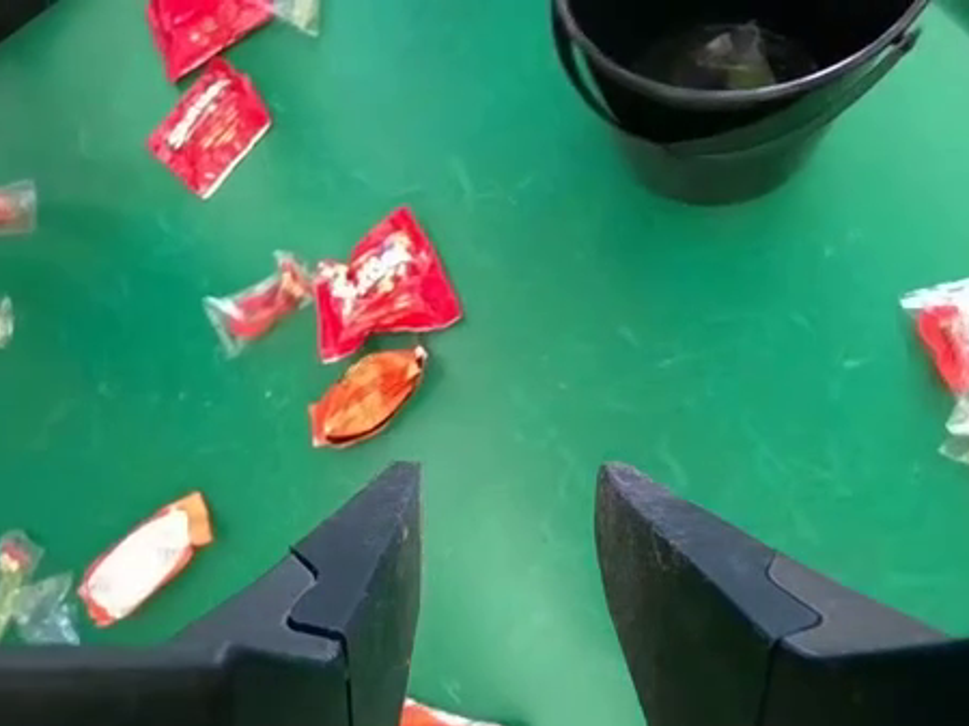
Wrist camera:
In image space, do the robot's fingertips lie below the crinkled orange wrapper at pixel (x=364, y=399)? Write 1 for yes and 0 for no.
1
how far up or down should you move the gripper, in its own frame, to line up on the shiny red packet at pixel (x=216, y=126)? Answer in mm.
53 millimeters up
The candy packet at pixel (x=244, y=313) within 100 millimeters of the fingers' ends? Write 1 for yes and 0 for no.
0
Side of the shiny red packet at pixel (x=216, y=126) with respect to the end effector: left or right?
left
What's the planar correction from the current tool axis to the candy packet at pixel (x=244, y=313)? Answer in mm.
137 millimeters left; 49 millimeters down
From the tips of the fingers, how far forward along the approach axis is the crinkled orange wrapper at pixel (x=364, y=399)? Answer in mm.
approximately 252 millimeters
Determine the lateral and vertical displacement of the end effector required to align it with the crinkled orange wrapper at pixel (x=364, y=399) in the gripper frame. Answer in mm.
62 millimeters left; 83 millimeters down
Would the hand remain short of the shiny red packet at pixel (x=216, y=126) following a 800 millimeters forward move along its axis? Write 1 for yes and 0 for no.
0
